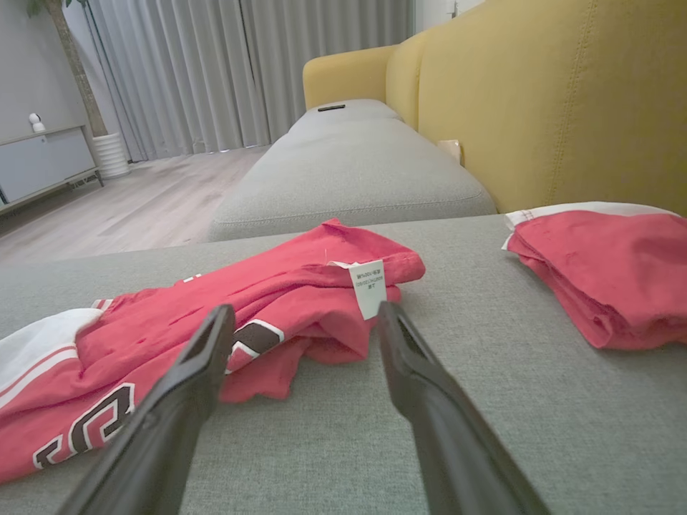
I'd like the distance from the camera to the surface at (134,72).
Around 346.8 centimeters.
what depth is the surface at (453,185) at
About 68.9 centimeters.
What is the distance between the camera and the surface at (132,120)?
366.3 centimeters, roughly.
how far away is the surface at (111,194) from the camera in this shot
Estimated at 253.3 centimeters.
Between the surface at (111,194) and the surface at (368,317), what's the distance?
The distance is about 296.6 centimeters.
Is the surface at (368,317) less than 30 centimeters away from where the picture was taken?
Yes.
